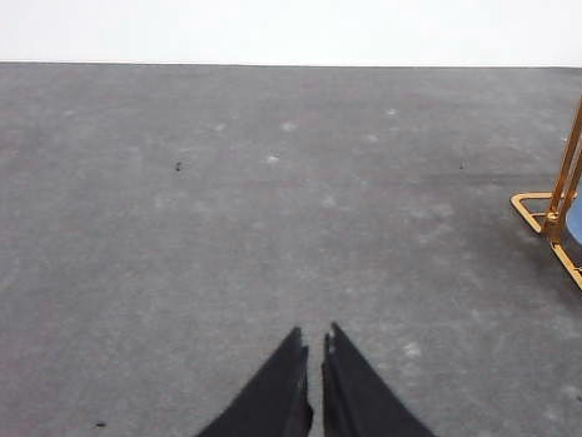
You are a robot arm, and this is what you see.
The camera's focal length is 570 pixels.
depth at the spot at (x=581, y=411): 26 cm
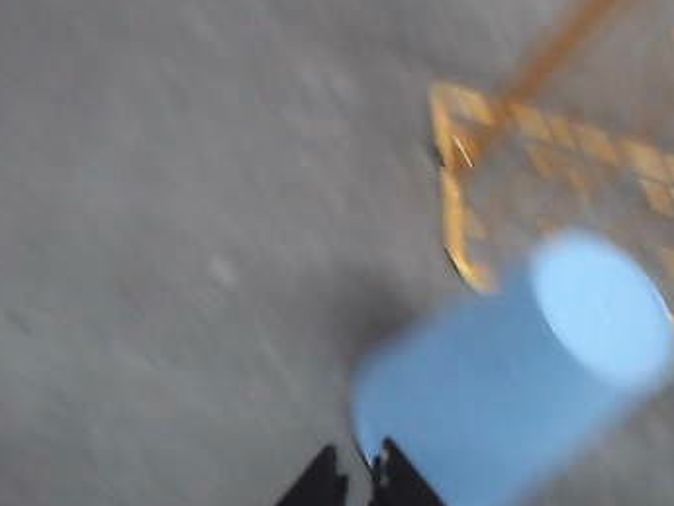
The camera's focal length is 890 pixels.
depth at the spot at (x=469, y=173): 48 cm
